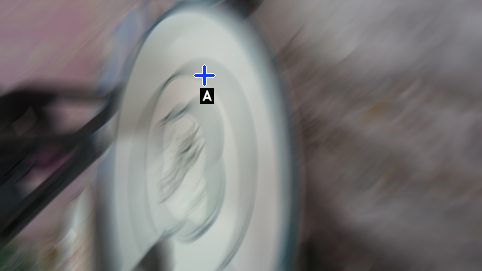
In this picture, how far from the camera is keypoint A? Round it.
Maybe 15cm.
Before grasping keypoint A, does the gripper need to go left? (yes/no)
yes
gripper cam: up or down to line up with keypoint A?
Camera frame says up.
